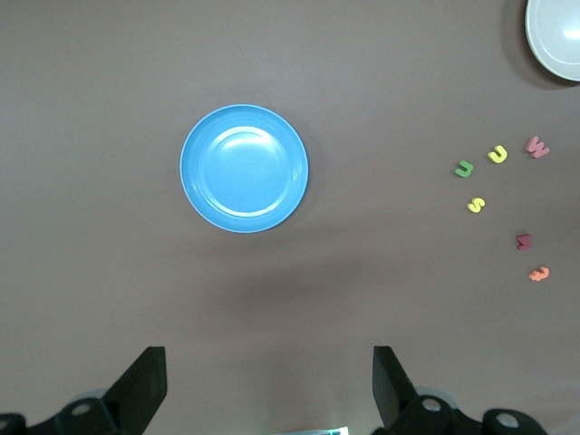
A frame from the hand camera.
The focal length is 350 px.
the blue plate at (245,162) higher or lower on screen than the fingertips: higher
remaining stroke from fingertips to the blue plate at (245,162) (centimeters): 40.7
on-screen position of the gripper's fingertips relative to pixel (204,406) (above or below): above
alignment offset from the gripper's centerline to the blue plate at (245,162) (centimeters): 6.6 left / 12.1 up
